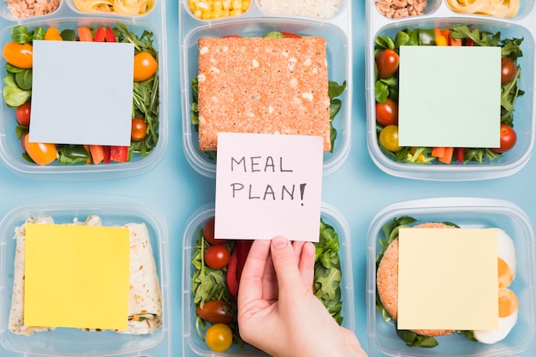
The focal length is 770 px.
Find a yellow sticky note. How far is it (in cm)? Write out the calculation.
Pixel: (76, 276)
Edges: (25, 251), (128, 301)
Span in the image = √((128 - 25)² + (301 - 251)²) = 114 px
Real span ≈ 8.7 cm
Distance from the camera = focal length × real span / span in the image = 770 × 8.7 / 114 = 58.8 cm
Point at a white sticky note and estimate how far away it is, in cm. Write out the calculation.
Pixel: (268, 186)
Edges: (216, 196), (321, 176)
Span in the image = √((321 - 216)² + (196 - 176)²) = 107 px
Real span ≈ 7.7 cm
Distance from the camera = focal length × real span / span in the image = 770 × 7.7 / 107 = 55.4 cm
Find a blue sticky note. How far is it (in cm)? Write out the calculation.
Pixel: (82, 92)
Edges: (70, 143), (93, 42)
Span in the image = √((93 - 70)² + (143 - 42)²) = 104 px
Real span ≈ 7.8 cm
Distance from the camera = focal length × real span / span in the image = 770 × 7.8 / 104 = 57.8 cm
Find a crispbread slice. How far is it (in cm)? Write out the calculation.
Pixel: (263, 87)
Edges: (199, 87), (326, 87)
Span in the image = 326 - 199 = 127 px
Real span ≈ 9.3 cm
Distance from the camera = focal length × real span / span in the image = 770 × 9.3 / 127 = 56.4 cm
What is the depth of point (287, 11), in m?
0.596
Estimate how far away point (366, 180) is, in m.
0.608
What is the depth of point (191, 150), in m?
0.589
